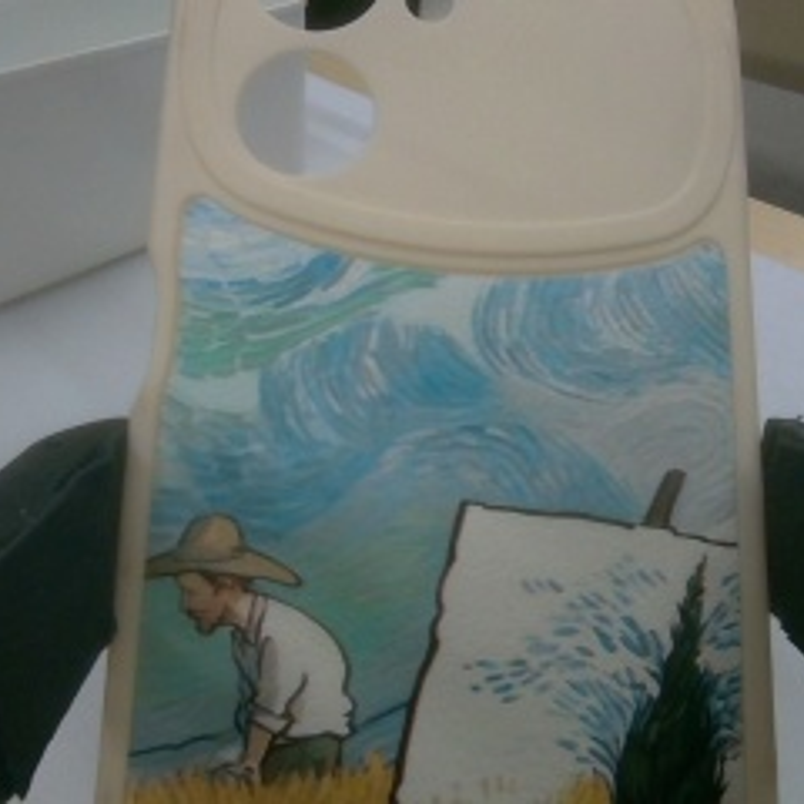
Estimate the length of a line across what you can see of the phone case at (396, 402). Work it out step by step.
Physical size ~ 6.6 cm
Opposite edges: (139, 402), (752, 402)
Size in the image = 752 - 139 = 613 px
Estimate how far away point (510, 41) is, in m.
0.085
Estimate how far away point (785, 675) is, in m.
0.199
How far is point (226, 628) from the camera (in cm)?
7.0
